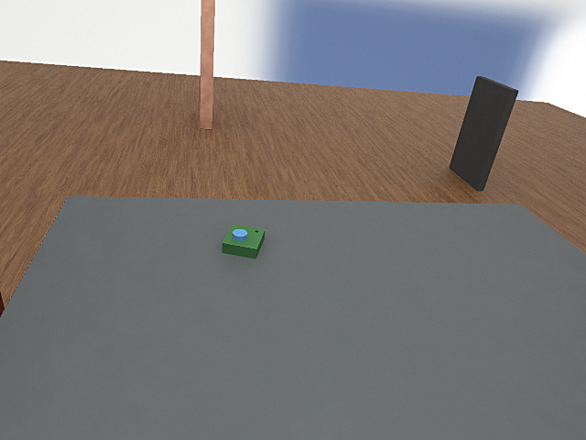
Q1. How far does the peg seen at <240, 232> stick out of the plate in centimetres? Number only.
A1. 0.9

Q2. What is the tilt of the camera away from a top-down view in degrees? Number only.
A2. 61

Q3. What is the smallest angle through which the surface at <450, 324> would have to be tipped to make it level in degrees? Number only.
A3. 0

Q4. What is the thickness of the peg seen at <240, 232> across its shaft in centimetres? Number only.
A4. 2.6

